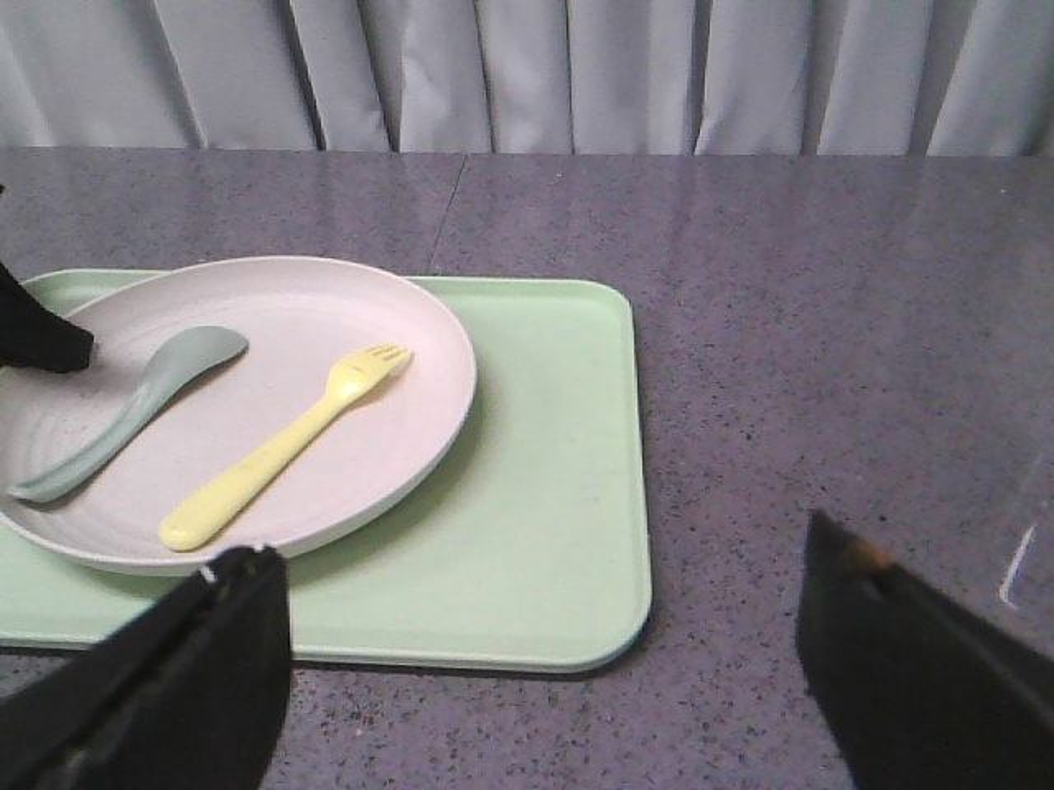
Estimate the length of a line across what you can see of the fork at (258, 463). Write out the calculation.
Actual size ≈ 15.5 cm
Endpoints: (166, 545), (393, 344)
Size in the image = √((393 − 166)² + (545 − 344)²) = 303 px
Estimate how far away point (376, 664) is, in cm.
29.9
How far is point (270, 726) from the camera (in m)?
0.109
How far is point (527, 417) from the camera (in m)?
0.407
